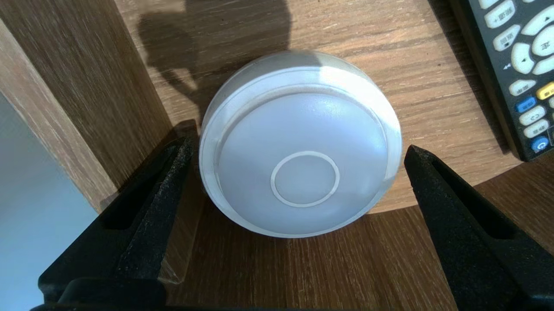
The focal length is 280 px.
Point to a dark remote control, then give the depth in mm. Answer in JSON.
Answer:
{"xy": [519, 65], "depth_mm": 127}

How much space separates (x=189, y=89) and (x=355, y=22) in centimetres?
8.7

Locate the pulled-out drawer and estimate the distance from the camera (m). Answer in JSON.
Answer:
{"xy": [65, 86], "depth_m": 0.081}

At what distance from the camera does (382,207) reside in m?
0.189

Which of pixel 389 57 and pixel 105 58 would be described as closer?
pixel 105 58

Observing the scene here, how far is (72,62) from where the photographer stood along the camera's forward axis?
0.282ft

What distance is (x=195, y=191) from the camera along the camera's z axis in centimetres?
17.3

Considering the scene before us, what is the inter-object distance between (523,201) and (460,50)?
9.8cm

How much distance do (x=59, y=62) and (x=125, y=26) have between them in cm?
5.2

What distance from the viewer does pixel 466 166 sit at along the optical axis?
0.584 ft

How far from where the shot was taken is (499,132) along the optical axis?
0.545ft

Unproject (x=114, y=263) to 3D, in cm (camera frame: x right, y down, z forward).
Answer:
(-3.7, 2.4, 6.4)

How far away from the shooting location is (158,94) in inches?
5.55

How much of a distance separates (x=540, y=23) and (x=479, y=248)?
0.365ft

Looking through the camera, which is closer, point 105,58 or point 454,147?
point 105,58

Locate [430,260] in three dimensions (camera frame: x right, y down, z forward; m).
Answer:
(0.087, 0.057, 0.157)

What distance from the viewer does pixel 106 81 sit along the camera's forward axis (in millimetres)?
101

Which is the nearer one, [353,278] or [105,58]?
[105,58]

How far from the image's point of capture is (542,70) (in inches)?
5.10

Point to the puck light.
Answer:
[303,172]
